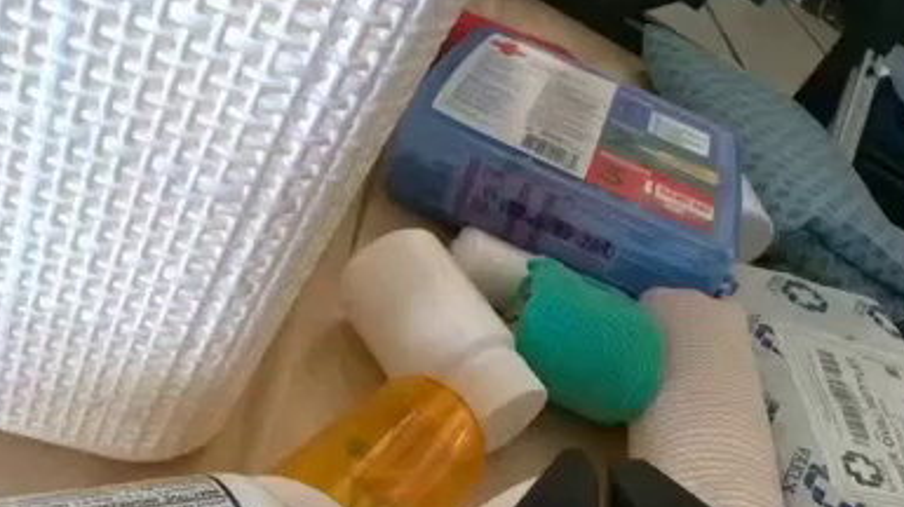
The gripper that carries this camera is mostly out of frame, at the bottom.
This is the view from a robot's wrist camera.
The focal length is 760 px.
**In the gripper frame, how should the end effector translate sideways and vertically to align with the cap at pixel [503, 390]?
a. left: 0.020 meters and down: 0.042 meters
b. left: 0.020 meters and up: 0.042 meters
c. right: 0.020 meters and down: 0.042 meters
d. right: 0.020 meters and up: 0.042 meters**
a

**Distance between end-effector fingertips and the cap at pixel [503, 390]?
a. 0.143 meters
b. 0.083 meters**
a

